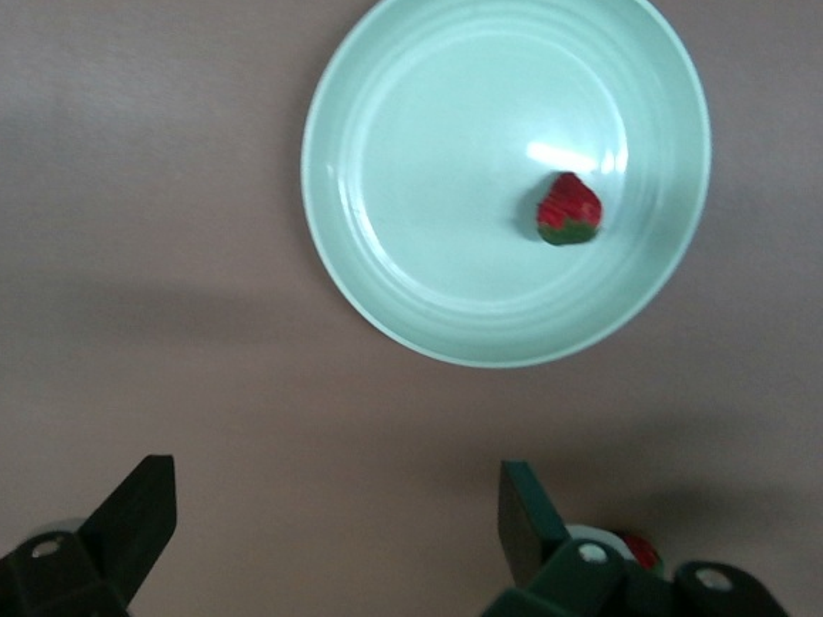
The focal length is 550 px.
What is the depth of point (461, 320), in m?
0.299
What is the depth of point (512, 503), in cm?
13.6
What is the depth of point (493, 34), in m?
0.268
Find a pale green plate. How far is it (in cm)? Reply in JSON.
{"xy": [454, 191], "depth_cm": 28.8}
